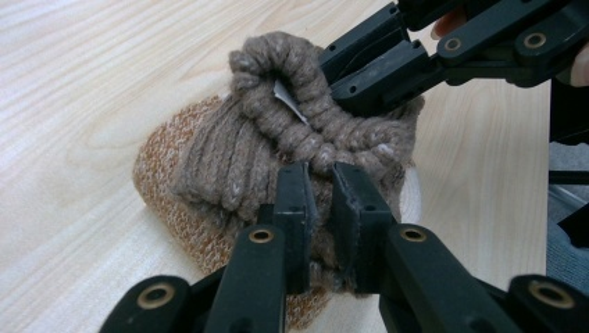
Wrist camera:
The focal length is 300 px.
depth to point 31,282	0.119 m.
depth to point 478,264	0.177 m.
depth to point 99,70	0.184 m.
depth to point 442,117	0.246 m.
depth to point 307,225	0.075 m.
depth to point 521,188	0.223 m.
